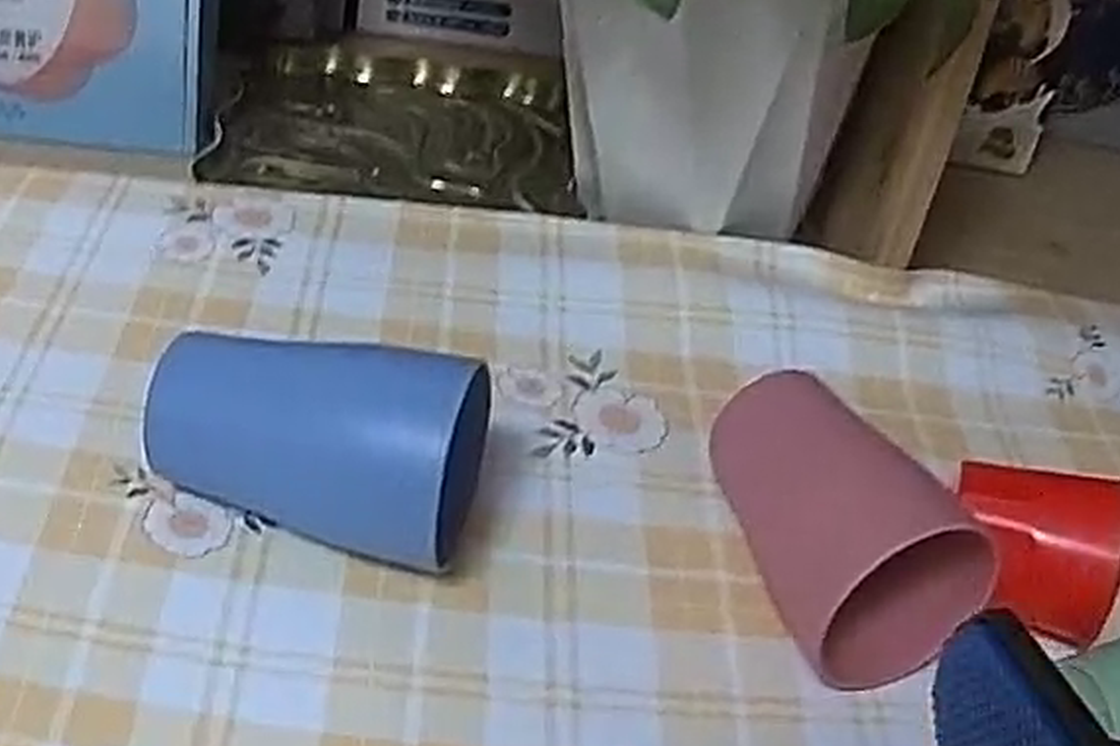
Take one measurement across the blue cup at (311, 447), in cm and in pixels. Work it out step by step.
Real size: about 6.2 cm
Opposite edges: (295, 532), (331, 344)
Apparent size = sqrt((331 - 295)^2 + (532 - 344)^2) = 191 px
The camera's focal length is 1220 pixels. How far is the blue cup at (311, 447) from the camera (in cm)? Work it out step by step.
Depth = focal length * real size / apparent size = 1220 * 6.2 / 191 = 39.6 cm
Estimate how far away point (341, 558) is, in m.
0.41
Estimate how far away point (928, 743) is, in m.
0.36
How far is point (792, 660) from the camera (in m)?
0.39
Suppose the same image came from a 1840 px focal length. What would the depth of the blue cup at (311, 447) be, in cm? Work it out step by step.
Depth = focal length * real size / apparent size = 1840 * 6.2 / 191 = 59.7 cm
